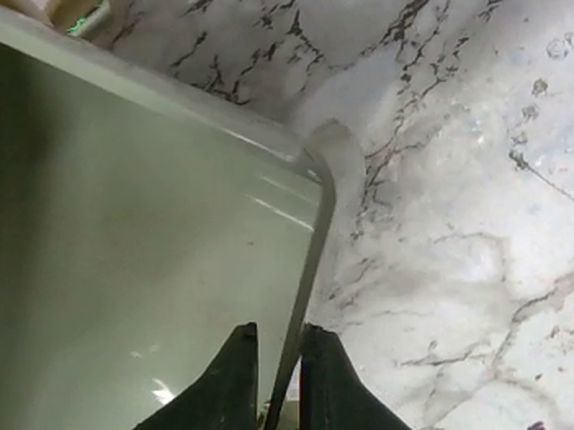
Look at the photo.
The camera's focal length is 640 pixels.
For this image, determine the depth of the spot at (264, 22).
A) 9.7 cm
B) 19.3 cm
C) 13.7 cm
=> B
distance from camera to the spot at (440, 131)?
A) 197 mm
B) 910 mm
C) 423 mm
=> A
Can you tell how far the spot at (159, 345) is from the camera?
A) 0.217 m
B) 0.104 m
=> A
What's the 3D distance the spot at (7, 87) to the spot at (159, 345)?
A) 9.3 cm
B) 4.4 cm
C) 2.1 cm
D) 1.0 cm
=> A
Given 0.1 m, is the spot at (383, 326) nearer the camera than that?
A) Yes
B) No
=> B
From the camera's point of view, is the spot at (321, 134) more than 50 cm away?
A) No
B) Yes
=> A
